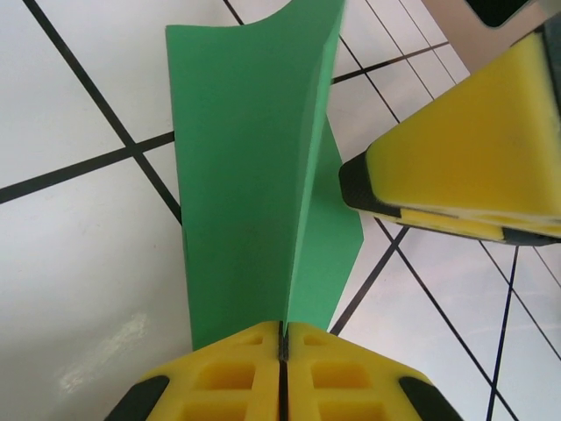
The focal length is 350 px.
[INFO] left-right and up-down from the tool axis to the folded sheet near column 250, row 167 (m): left: 0.014; up: 0.025
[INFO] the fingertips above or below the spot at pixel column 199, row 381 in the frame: above
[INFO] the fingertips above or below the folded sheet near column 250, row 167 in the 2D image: below
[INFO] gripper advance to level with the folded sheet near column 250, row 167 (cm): 6.8
